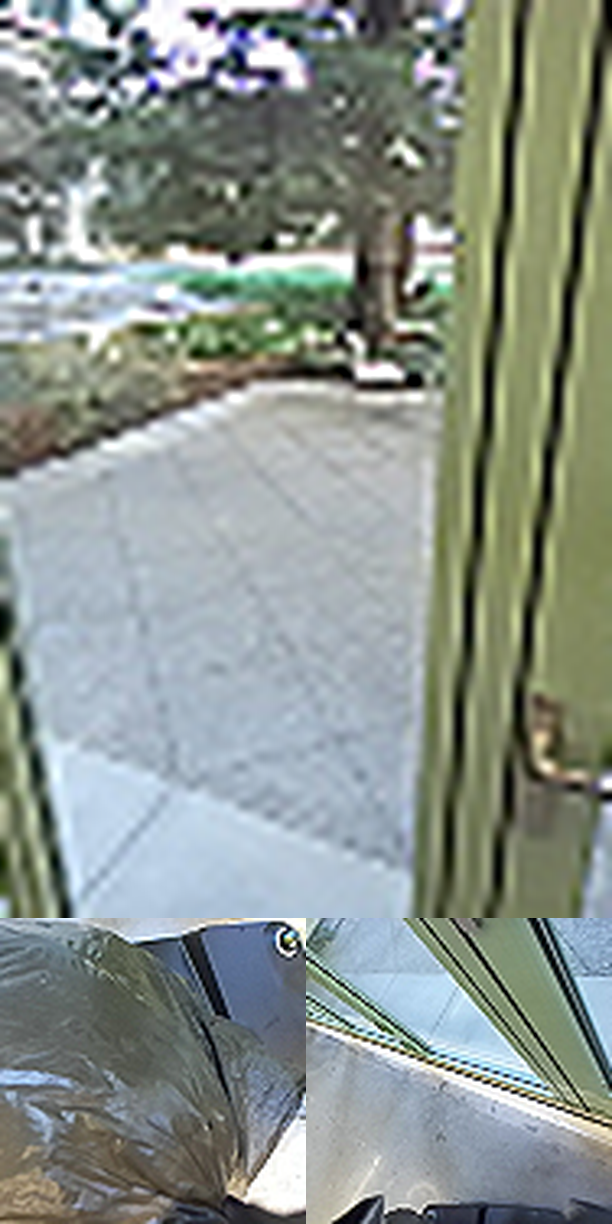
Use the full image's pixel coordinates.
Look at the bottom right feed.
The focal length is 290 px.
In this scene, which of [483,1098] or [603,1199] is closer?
[603,1199]

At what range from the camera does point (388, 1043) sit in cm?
187.3

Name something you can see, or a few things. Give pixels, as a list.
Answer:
- pointed wedge (366, 1212)

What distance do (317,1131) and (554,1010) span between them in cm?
199.6

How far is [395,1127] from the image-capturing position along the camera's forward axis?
64.54 inches

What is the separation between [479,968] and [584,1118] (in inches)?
30.96

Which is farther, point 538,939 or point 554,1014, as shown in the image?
point 554,1014

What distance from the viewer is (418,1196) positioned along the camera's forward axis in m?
1.368

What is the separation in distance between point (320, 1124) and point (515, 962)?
201.1 cm

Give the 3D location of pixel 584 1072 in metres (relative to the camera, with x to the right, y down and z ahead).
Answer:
(0.325, 0.004, 0.798)

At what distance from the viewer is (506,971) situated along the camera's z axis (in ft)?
1.762

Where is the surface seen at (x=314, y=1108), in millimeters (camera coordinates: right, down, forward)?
(-1139, 296, 2230)

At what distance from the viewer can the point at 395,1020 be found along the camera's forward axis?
141.8cm

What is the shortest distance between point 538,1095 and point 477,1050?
0.433 m

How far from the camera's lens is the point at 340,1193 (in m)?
1.665

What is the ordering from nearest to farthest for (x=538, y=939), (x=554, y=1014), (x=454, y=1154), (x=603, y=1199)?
1. (x=538, y=939)
2. (x=554, y=1014)
3. (x=603, y=1199)
4. (x=454, y=1154)

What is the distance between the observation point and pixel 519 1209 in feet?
2.963

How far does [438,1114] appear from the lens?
4.977 ft
